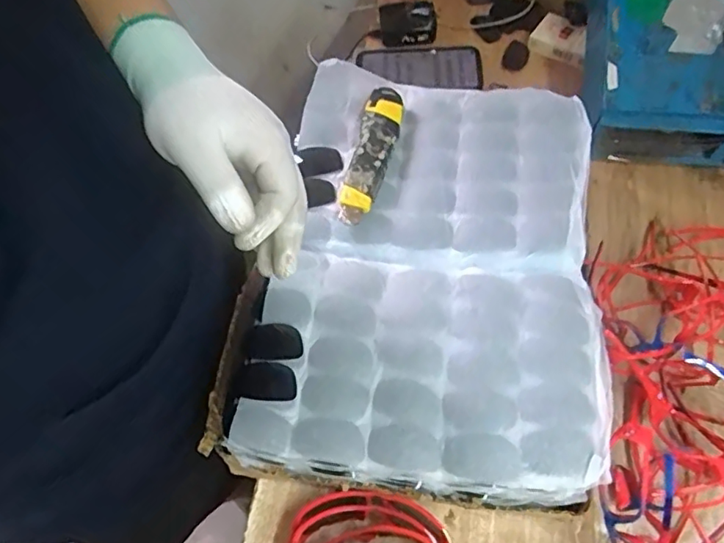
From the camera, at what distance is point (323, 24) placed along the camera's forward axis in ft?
3.25

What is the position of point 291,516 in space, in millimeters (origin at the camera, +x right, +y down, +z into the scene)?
(-63, 219, 502)

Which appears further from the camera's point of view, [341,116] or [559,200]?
[341,116]

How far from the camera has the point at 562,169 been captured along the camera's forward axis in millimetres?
515

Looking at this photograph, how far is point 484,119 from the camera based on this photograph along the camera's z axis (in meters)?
0.56

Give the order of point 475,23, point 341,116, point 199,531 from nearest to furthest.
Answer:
point 341,116 → point 475,23 → point 199,531

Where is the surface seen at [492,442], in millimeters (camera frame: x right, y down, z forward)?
(96, 126, 414)

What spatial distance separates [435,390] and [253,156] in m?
0.23

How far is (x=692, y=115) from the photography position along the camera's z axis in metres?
0.58

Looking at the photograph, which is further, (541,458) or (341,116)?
(341,116)

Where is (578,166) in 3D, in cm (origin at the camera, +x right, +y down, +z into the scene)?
(19.9, -9.6, 51.5)

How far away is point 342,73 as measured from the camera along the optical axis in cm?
56.0

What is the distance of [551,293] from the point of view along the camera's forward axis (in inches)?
18.75

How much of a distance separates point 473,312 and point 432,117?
0.719ft

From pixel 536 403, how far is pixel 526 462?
0.147 ft

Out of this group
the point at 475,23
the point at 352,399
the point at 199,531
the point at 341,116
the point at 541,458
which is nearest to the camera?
the point at 541,458

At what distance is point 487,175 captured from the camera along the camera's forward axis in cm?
53.3

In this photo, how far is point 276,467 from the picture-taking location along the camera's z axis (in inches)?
18.22

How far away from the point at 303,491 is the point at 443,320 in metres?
0.21

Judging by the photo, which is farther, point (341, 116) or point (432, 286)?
point (341, 116)

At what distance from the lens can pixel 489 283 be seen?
48.4 cm

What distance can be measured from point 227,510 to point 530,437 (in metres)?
1.02

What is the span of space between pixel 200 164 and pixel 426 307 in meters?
0.23
